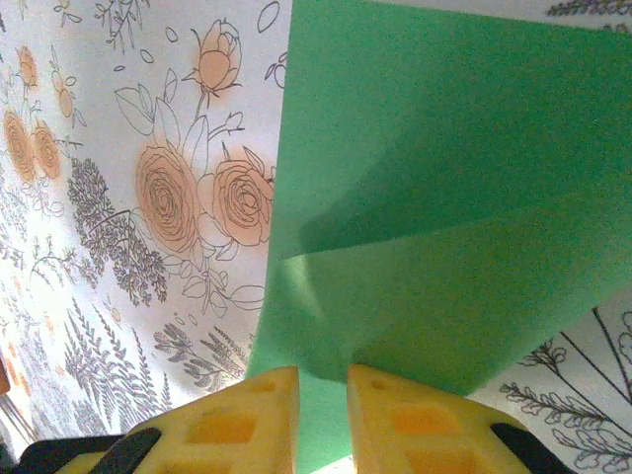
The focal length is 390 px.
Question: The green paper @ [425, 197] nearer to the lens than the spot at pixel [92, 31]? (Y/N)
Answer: Y

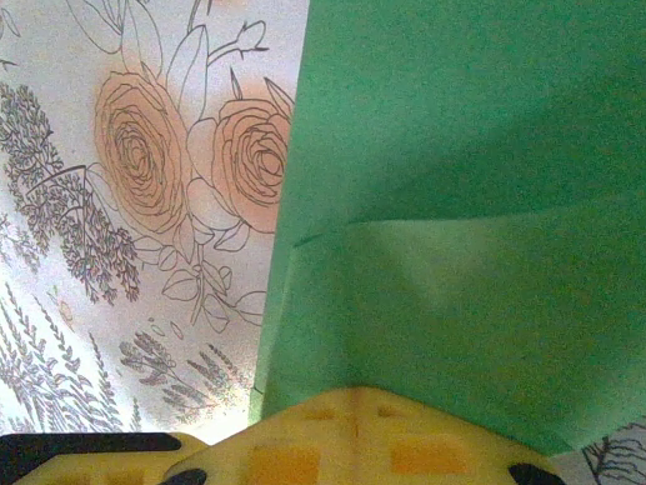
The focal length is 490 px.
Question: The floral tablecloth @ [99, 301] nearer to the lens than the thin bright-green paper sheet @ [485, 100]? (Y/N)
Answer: N

